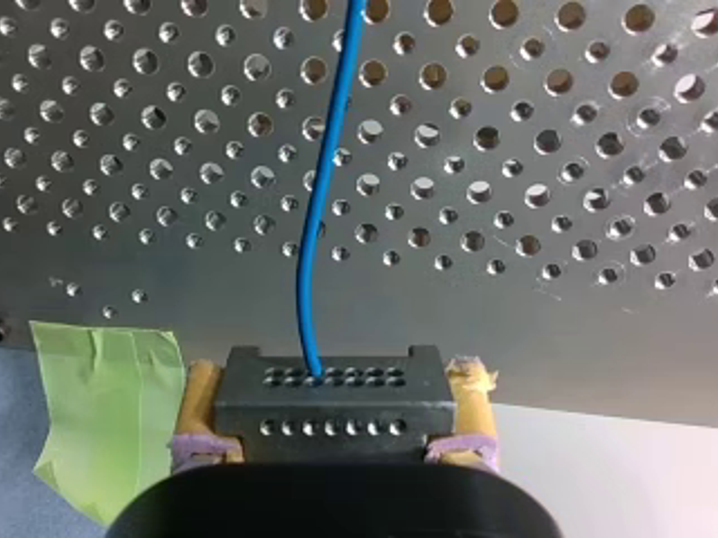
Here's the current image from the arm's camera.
The distance from the camera to the spot at pixel (70,223) is 27.3 cm.
The spot at pixel (353,310) appears at a camera distance of 27.8 cm.
The spot at pixel (113,427) has a depth from the camera of 31.9 cm.
In this photo, of the spot at pixel (140,297) and the spot at pixel (485,178), the one closer to the camera is the spot at pixel (485,178).
The spot at pixel (568,353) has a depth from the camera of 27.4 cm.
In the real scene, the spot at pixel (140,297) and the spot at pixel (485,178) are separated by 15.4 cm, point to point.
